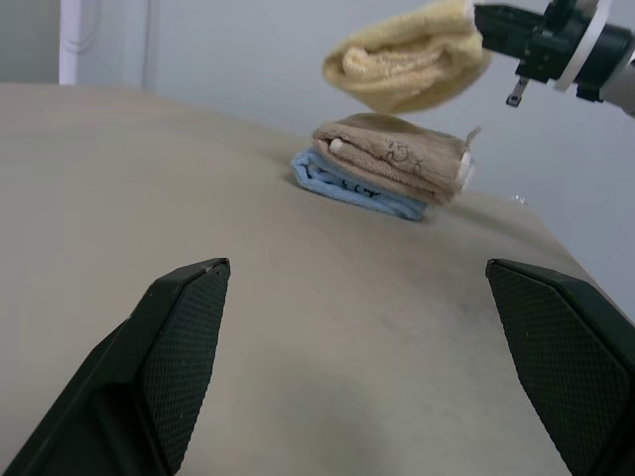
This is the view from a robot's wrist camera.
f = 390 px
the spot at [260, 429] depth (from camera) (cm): 13.1
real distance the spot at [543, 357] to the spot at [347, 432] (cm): 8.5
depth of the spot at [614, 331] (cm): 6.4
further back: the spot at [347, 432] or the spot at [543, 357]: spot at [347, 432]
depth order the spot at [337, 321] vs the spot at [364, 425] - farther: spot at [337, 321]
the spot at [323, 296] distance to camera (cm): 22.5
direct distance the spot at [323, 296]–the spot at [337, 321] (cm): 2.4
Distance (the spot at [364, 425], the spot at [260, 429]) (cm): 4.0
